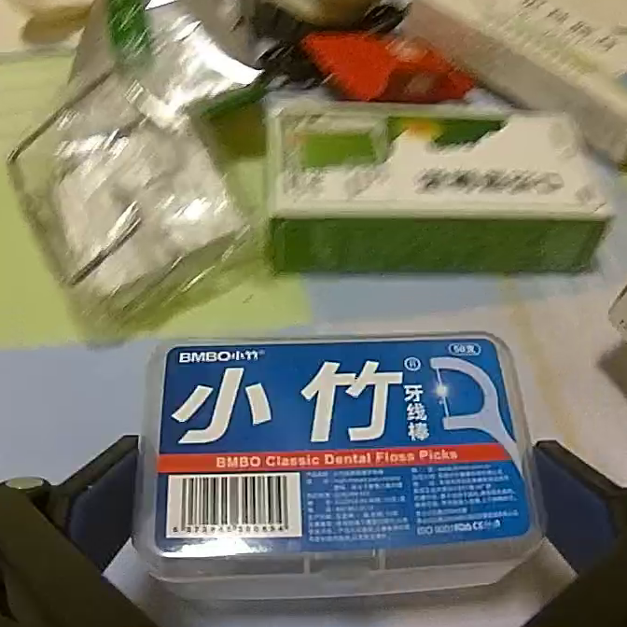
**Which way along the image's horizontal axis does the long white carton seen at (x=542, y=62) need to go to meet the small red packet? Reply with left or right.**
left

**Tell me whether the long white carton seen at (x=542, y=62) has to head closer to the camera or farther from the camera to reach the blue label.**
closer

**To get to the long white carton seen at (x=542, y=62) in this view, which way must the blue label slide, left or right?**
right

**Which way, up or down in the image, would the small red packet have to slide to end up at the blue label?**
down

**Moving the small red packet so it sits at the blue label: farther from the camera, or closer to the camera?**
closer

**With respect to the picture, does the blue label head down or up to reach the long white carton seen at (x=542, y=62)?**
up

